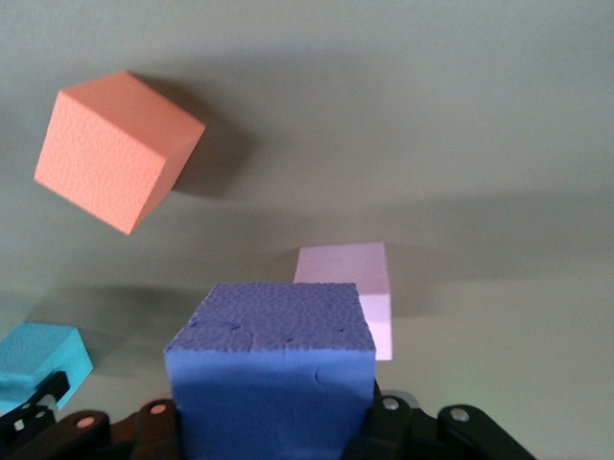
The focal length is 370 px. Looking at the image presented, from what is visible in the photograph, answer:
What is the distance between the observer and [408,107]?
222 mm

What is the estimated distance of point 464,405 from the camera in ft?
0.353

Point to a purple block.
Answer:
(271,369)

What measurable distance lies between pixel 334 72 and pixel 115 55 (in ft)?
0.441

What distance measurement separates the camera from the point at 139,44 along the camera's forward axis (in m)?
0.221

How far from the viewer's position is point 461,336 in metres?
0.311

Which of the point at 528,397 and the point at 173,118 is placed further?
the point at 528,397

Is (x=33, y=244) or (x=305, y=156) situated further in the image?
(x=33, y=244)

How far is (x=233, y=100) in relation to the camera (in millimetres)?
232

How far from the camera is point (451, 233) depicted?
10.30 inches

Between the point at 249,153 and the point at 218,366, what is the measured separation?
0.167m

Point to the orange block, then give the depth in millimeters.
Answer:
(115,148), 191 millimeters

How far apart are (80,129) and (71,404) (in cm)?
39.0

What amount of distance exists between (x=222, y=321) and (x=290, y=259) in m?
0.161

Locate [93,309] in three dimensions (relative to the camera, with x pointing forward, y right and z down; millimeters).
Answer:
(343, -201, 72)

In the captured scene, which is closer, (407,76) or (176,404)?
(176,404)

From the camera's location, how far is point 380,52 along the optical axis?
0.208 m

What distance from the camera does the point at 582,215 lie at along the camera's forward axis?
244mm

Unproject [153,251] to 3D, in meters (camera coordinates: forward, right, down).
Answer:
(0.301, -0.127, 0.016)
